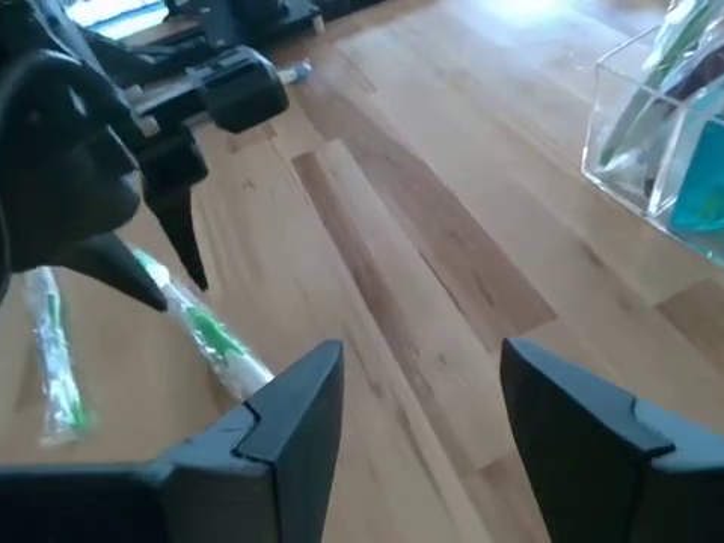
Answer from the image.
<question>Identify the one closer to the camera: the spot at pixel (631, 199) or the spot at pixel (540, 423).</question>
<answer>the spot at pixel (540, 423)</answer>
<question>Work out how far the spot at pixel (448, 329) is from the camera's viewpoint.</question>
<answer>26.4 cm</answer>
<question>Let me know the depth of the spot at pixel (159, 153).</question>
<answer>21.2 cm</answer>
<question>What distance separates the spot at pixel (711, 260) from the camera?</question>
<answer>25.5 cm</answer>
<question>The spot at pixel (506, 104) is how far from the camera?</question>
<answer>38.5 cm</answer>
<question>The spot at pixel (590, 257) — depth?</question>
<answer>27.4 cm</answer>
